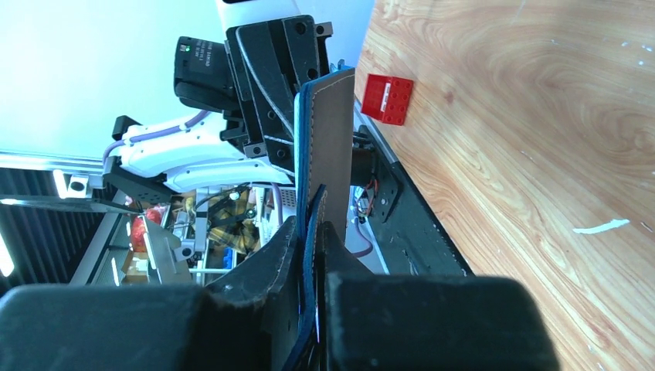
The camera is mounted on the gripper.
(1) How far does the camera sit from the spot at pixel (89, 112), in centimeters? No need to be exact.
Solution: Close to 71 cm.
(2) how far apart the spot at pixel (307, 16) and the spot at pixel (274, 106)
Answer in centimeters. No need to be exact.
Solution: Looks like 7 cm.
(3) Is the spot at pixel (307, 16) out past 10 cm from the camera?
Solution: yes
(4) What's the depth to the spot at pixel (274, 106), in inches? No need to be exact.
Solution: Somewhere near 8 in.
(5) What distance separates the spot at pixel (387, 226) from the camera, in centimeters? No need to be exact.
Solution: Approximately 49 cm.
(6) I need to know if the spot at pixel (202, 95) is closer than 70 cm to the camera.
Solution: yes
